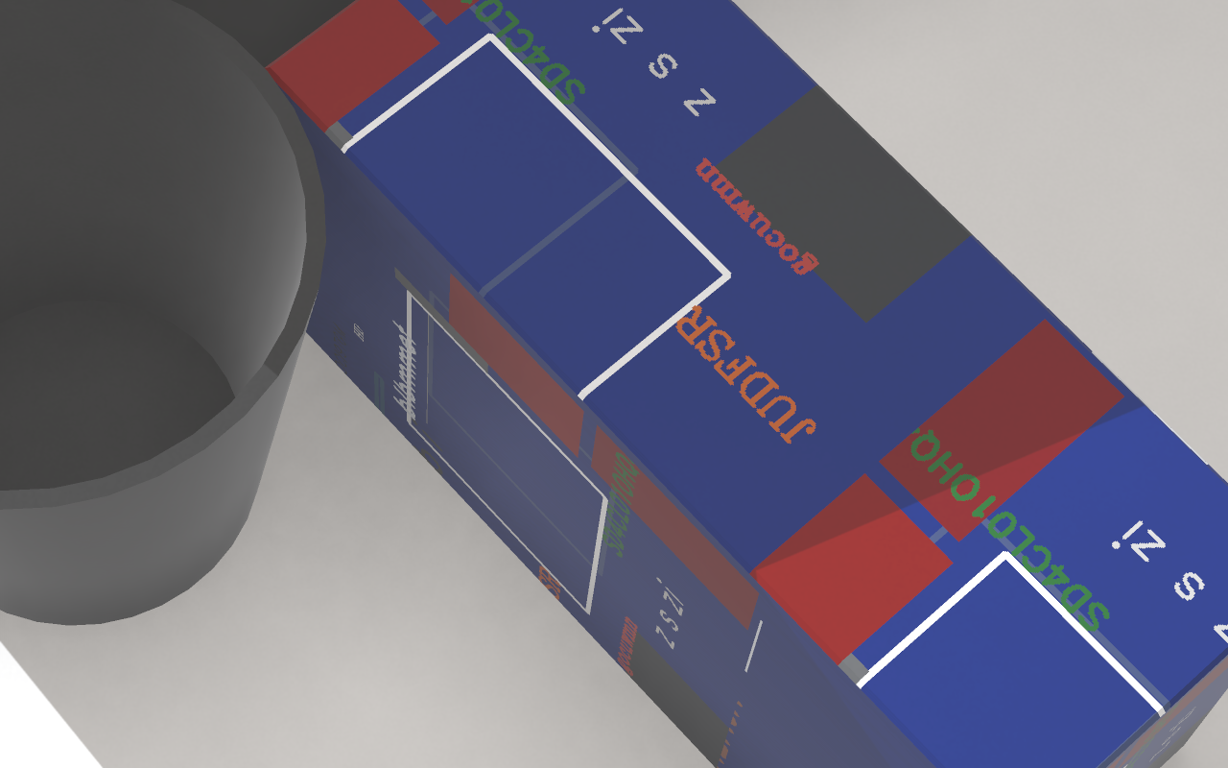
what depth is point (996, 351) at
I'd say 49.2 centimetres.
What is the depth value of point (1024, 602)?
It's roughly 47.7 centimetres from the lens.
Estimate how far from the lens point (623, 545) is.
About 51.7 centimetres.
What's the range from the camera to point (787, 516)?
It's 48.0 centimetres away.
